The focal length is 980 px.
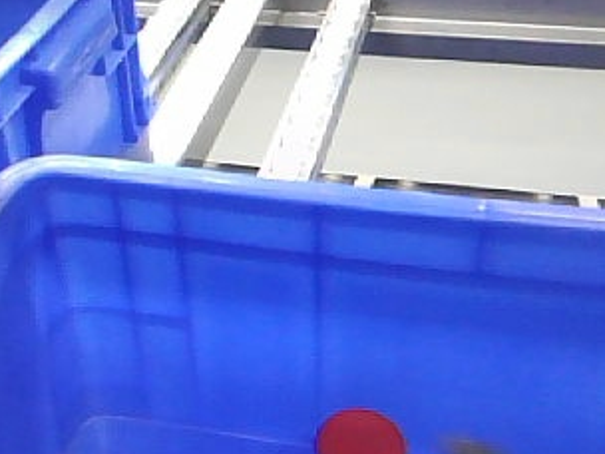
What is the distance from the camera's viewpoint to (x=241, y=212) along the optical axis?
429 millimetres

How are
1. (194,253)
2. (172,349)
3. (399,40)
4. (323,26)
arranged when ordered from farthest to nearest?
1. (399,40)
2. (323,26)
3. (172,349)
4. (194,253)

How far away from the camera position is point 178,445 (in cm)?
51.1

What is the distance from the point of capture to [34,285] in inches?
17.77

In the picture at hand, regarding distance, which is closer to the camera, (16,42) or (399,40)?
(16,42)

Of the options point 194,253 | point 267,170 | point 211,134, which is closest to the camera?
point 194,253

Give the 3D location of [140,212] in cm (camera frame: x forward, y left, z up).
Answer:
(43.9, 7.3, 0.7)

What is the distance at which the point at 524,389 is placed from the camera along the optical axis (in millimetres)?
456

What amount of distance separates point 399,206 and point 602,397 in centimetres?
13.1

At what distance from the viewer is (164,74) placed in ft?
3.060

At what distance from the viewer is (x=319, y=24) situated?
1.068m

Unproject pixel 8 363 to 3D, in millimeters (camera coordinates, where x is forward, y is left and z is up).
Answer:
(434, 133, -62)

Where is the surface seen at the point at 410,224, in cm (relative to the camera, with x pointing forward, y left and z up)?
(41.5, -4.5, 0.1)

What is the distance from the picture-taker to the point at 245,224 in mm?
432

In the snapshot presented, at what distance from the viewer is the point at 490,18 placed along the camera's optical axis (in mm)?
1079

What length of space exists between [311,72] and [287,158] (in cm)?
17.0

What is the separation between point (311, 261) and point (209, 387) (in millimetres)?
105

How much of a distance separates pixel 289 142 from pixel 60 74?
0.794 ft

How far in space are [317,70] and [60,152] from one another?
1.130ft

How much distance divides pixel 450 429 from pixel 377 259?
4.21 inches

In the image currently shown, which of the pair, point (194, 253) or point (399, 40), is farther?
point (399, 40)

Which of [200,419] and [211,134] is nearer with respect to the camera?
[200,419]

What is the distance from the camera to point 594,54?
1.069 meters
